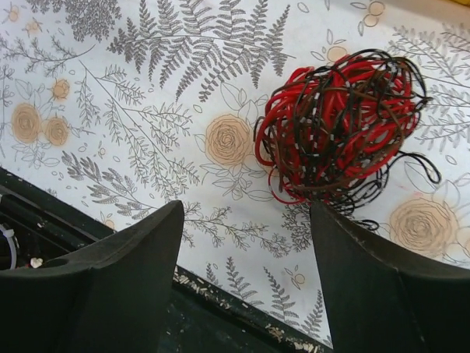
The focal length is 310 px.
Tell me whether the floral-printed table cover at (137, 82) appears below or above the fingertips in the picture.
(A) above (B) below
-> (A) above
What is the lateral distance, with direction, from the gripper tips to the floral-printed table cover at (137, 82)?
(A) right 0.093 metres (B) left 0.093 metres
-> (B) left 0.093 metres
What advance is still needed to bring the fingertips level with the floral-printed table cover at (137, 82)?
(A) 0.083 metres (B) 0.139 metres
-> (B) 0.139 metres
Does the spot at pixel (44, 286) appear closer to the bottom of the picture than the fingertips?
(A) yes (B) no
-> (A) yes
